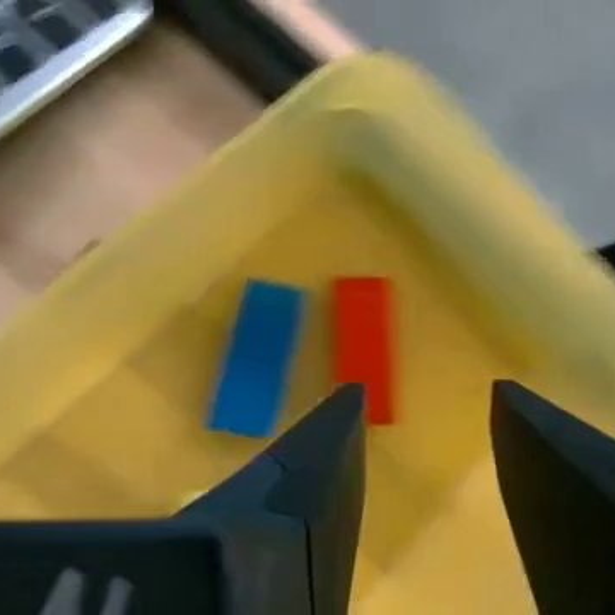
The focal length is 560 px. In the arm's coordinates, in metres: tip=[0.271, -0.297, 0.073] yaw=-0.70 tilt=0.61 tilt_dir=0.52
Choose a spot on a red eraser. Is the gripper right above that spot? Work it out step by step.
Red eraser: pixel (364, 347)
Spot straight below the gripper: (360, 410)
Gap right in the picture ≈ -0.001 m
Gap up in the picture ≈ 0.020 m
Picture right, in the arm's axes = (cos(yaw), sin(yaw)) = (cos(-0.70), sin(-0.70)) = (0.765, -0.644)
Picture up, in the arm's axes = (-sin(yaw), cos(yaw)) = (0.644, 0.765)
Move = gap right × picture right + gap up × picture up = -0.001 × (0.765, -0.644) + 0.020 × (0.644, 0.765) = (0.012, 0.016) m
Goal = tip + move = (0.271, -0.297) + (0.012, 0.016) = (0.283, -0.281) m
Length of the move = √(0.012² + 0.016²) = 0.02000 m
Lined up (within 0.02 m)? 0.02000 ≥ 0.02, so no
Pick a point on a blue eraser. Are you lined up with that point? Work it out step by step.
Blue eraser: pixel (255, 357)
Spot straight below the gripper: (360, 410)
Gap right in the picture ≈ -0.035 m
Gap up in the picture ≈ 0.015 m
Picture right, in the arm's axes = (cos(yaw), sin(yaw)) = (cos(-0.70), sin(-0.70)) = (0.765, -0.644)
Picture up, in the arm's axes = (-sin(yaw), cos(yaw)) = (0.644, 0.765)
Move = gap right × picture right + gap up × picture up = -0.035 × (0.765, -0.644) + 0.015 × (0.644, 0.765) = (-0.017, 0.034) m
Goal = tip + move = (0.271, -0.297) + (-0.017, 0.034) = (0.254, -0.263) m
Length of the move = √((-0.017)² + 0.034²) = 0.038 m
Lined up (within 0.02 m)? 0.038 ≥ 0.02, so no
